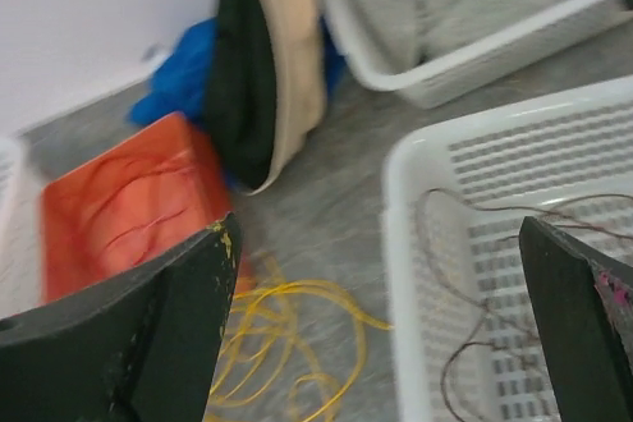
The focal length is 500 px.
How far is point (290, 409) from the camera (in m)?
0.415
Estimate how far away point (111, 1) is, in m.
0.591
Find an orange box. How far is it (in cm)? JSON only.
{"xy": [128, 205], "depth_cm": 56.3}
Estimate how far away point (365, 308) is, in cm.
43.8
